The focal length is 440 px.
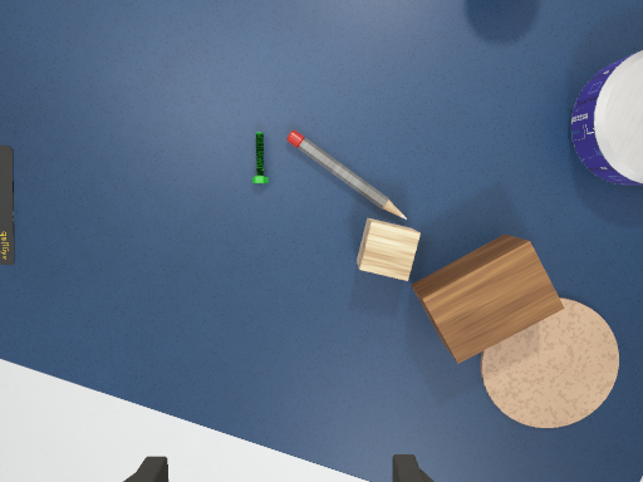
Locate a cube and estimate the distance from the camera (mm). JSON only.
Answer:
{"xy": [387, 249], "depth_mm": 286}

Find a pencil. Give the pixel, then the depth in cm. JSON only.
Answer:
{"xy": [342, 172], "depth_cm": 30.4}

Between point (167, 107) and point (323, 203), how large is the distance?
128 millimetres

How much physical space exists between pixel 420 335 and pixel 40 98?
1.044ft

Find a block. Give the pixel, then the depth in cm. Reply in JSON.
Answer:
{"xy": [487, 296], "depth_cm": 28.1}

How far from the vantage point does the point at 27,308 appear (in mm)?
328

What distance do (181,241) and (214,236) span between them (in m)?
0.02

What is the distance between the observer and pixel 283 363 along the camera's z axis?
13.01 inches

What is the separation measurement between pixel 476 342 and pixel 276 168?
17.7cm

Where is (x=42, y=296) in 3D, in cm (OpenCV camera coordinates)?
(-20.6, 4.1, 32.7)

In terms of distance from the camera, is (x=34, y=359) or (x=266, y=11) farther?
(x=34, y=359)

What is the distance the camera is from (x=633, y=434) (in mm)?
333

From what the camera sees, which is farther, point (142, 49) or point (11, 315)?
point (11, 315)

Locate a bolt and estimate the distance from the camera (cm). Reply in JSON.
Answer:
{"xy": [259, 160], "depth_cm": 30.6}

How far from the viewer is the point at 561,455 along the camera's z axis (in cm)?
33.6

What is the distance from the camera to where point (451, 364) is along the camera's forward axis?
0.33 meters

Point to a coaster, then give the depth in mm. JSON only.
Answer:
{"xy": [553, 368], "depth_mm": 323}

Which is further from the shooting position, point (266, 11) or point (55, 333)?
point (55, 333)

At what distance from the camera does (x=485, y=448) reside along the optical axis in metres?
0.34

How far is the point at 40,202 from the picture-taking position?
0.32m

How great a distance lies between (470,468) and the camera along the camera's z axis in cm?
33.8

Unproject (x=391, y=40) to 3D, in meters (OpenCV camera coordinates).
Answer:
(0.047, -0.136, 0.301)
